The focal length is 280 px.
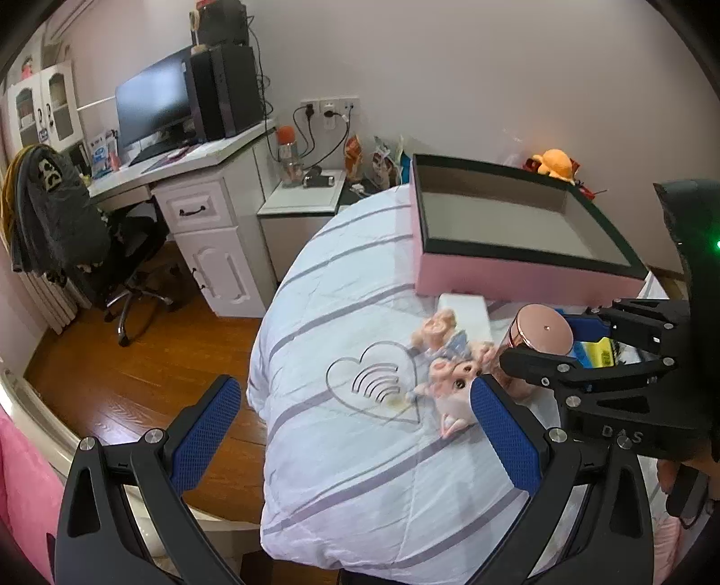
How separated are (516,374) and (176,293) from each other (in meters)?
1.580

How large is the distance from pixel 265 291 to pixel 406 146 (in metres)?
0.865

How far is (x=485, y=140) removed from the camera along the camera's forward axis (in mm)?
977

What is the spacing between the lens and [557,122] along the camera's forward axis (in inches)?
32.20

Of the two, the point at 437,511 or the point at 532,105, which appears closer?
the point at 437,511

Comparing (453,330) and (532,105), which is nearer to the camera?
(453,330)

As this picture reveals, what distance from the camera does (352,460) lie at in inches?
5.79

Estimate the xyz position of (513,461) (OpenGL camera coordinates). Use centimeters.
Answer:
(5.1, -5.3, -6.6)

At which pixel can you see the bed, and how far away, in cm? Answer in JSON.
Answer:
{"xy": [360, 472], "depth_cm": 14.2}

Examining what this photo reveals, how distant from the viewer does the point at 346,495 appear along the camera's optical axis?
0.132m

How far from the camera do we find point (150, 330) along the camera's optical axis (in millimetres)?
1123

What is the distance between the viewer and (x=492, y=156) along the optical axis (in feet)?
3.355

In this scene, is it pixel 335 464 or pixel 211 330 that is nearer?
pixel 335 464

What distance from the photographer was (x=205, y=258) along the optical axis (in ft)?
3.032

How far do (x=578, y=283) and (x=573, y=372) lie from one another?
0.160 m

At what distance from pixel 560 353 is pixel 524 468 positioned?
97 mm

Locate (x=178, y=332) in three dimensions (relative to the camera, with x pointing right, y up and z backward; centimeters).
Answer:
(-82.4, -17.0, -111.8)

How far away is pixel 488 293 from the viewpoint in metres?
0.231
